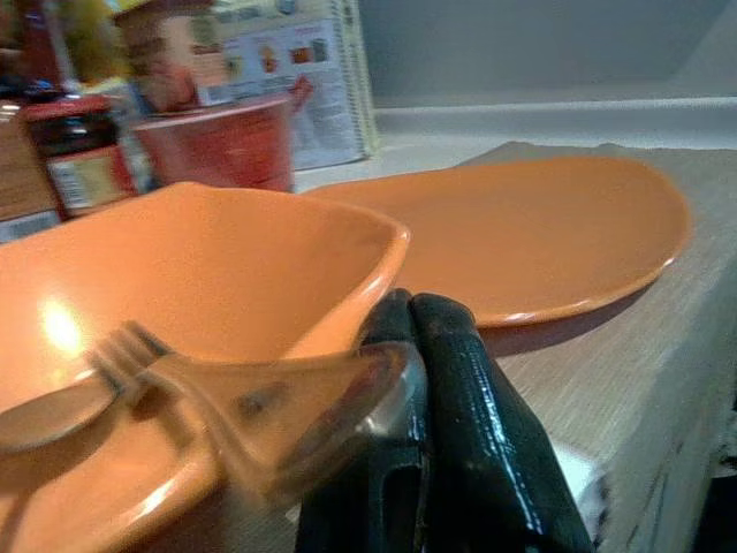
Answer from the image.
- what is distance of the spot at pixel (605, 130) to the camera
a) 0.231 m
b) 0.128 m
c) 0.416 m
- c)
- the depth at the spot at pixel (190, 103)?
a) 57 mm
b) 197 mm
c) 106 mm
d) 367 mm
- d)
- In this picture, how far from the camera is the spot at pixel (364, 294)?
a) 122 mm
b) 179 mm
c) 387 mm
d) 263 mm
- a)
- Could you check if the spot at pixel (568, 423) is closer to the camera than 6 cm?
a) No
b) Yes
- a)
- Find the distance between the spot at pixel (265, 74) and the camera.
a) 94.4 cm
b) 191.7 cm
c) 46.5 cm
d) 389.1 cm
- c)
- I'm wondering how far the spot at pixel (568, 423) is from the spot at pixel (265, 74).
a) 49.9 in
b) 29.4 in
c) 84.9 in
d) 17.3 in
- d)
